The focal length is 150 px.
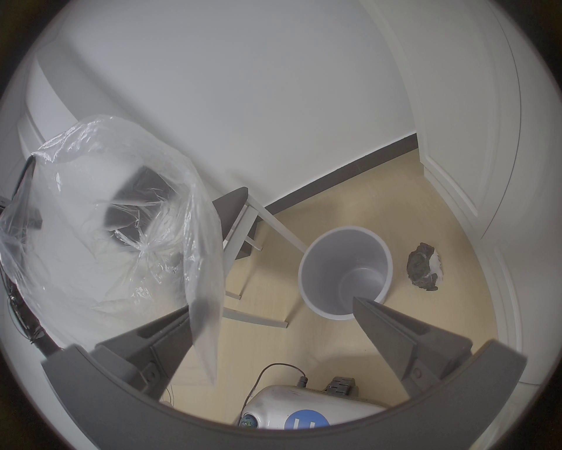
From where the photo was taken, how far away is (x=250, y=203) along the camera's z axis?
18.17 inches

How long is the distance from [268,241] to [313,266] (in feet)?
1.82

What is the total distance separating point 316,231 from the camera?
29.82 inches

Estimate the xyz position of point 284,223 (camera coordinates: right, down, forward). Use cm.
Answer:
(1.4, -1.3, 95.4)

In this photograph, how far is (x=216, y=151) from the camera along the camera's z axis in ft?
2.39

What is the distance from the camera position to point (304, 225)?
83.2 centimetres

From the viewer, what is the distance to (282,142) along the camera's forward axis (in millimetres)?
683

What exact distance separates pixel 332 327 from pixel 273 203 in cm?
77.8

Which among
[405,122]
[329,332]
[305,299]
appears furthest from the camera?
[405,122]

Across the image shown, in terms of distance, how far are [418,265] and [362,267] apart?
0.22 m

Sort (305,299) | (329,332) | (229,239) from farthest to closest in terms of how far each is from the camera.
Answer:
(329,332)
(229,239)
(305,299)

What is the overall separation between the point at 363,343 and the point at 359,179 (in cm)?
75.5

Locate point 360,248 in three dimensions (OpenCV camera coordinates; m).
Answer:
(0.231, 0.069, 0.413)

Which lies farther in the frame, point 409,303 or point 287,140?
point 287,140

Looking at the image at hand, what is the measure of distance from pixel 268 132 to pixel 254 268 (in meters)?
0.75

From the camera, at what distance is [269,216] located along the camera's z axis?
518 mm

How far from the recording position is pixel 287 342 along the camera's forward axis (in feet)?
1.68

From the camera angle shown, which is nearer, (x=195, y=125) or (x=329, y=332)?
(x=329, y=332)

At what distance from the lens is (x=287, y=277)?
706 millimetres

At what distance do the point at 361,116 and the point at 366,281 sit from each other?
0.69 meters

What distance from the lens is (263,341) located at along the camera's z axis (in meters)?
0.57

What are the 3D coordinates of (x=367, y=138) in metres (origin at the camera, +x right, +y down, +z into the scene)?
(0.415, -0.423, 0.610)

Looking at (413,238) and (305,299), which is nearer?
(305,299)
